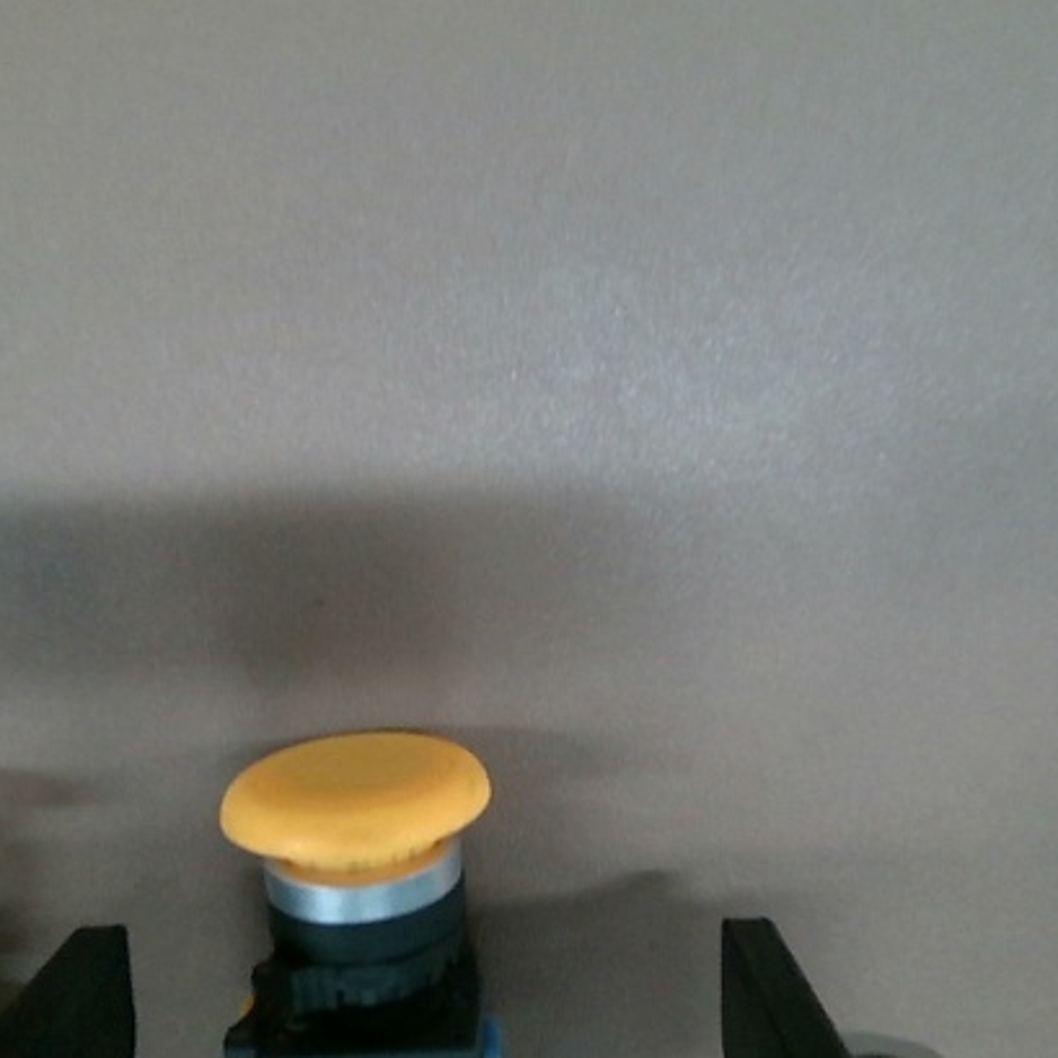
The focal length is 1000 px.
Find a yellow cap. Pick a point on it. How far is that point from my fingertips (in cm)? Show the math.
Where the fingertips would meet: at (426, 940), depth ~ 16.4 cm
Yellow cap: at (340, 805), depth ~ 14.0 cm
Forward = object depth - fingertip depth = 14.0 - 16.4 = -2.4 cm
Right of the fingertips ~ -1.1 cm
Down from the fingertips ~ -2.7 cm
Distance = sqrt(forward**2 + right**2 + down**2) = sqrt((-2.4)**2 + (-1.1)**2 + (-2.7)**2) = 3.8 cm
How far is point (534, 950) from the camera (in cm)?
16.6
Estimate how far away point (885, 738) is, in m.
0.163
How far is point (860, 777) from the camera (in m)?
0.164
